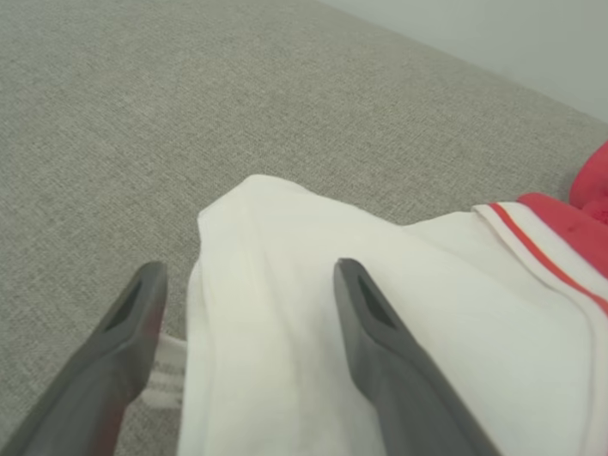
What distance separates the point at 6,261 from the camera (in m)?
0.14

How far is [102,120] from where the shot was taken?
0.624 ft

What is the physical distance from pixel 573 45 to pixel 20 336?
46.6 cm

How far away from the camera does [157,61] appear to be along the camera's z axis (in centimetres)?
22.9

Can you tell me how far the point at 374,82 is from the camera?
23.9cm

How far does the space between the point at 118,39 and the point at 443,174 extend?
0.19m

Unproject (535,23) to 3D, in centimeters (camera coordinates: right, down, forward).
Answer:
(20.6, -18.2, 40.6)

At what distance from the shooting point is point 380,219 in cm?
15.9

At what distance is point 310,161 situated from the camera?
0.18 m

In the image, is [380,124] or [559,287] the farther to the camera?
[380,124]

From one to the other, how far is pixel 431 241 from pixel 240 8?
0.22 metres

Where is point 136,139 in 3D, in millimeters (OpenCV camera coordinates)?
(-74, -39, 184)

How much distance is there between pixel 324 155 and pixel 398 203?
0.04 metres

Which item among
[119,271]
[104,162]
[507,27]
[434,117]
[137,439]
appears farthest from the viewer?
[507,27]

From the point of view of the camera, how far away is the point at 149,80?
0.706 feet

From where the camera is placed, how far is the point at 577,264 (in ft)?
0.50

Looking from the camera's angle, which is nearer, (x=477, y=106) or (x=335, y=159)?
(x=335, y=159)

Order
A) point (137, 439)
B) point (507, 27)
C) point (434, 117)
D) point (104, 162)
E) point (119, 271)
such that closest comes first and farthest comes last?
1. point (137, 439)
2. point (119, 271)
3. point (104, 162)
4. point (434, 117)
5. point (507, 27)

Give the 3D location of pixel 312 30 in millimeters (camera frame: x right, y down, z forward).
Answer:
(5, -125, 279)

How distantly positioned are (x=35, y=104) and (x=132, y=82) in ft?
0.16

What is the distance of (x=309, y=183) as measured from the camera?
0.576 feet

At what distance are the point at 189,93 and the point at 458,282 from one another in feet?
0.50

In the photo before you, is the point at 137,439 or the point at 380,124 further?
the point at 380,124
